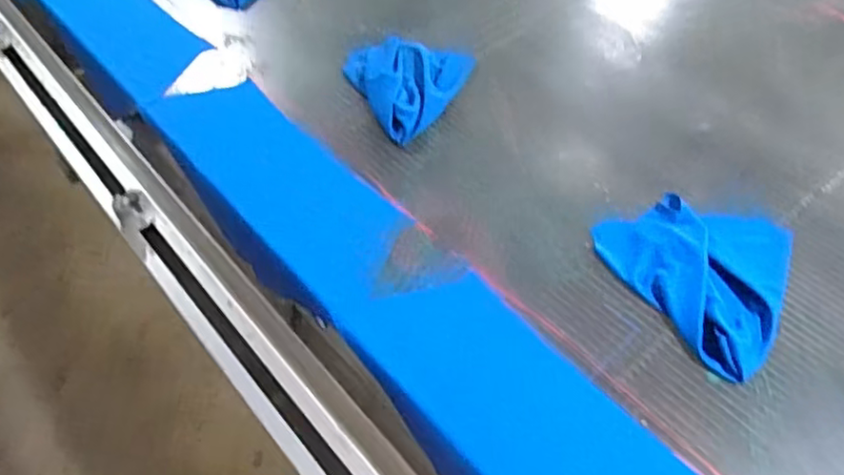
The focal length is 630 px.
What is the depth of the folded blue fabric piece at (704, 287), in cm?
70.1
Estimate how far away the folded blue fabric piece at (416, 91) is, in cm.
89.6
